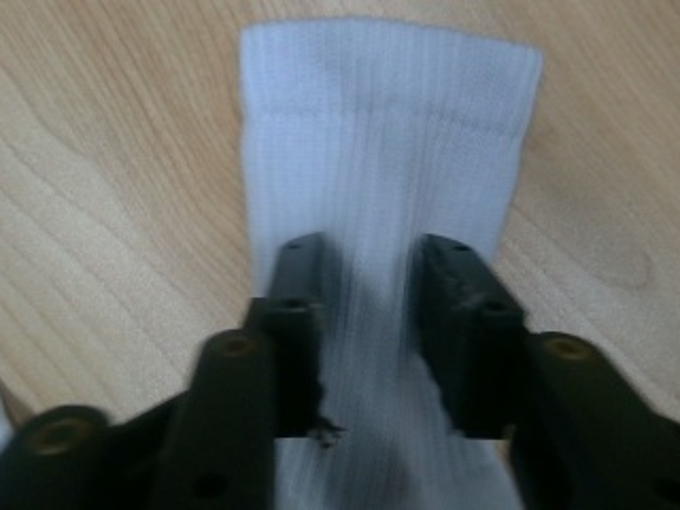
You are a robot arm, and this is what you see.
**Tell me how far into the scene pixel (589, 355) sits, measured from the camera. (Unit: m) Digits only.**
0.069

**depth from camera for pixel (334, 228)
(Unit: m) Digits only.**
0.095

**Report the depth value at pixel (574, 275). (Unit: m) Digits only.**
0.114

